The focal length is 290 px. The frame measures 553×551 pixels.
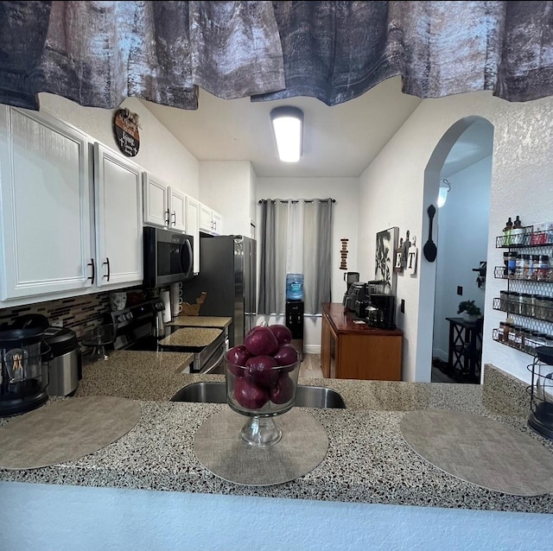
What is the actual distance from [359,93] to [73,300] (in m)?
1.77

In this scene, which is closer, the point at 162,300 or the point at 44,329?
the point at 44,329

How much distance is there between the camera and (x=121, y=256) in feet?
5.05

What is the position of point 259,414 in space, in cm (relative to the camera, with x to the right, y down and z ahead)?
(-4, 34, 72)

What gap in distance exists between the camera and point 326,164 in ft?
12.6

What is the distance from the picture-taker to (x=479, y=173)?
11.6ft

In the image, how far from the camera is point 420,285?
7.07ft

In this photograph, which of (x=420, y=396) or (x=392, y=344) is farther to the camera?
(x=392, y=344)

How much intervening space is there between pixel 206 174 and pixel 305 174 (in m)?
1.44

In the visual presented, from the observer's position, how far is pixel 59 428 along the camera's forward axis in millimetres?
858

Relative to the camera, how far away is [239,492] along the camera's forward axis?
2.17ft

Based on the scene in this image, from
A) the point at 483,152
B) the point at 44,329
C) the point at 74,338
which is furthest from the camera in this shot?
the point at 483,152

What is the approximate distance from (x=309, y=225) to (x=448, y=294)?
2.19 metres

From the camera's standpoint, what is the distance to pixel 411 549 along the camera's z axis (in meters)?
0.73

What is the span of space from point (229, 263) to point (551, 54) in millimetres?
2618

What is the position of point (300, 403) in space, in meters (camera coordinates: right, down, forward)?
(0.12, 0.63, 1.42)

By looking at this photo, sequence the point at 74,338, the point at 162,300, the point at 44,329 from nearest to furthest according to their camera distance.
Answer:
the point at 44,329, the point at 74,338, the point at 162,300

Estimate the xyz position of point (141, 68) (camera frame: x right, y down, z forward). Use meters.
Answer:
(-0.26, -0.39, 0.56)

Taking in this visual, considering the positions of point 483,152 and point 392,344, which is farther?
point 483,152

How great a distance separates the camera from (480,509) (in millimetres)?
637

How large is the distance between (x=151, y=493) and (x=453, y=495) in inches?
28.6

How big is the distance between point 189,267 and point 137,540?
181 centimetres

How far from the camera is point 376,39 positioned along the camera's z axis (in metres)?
0.55
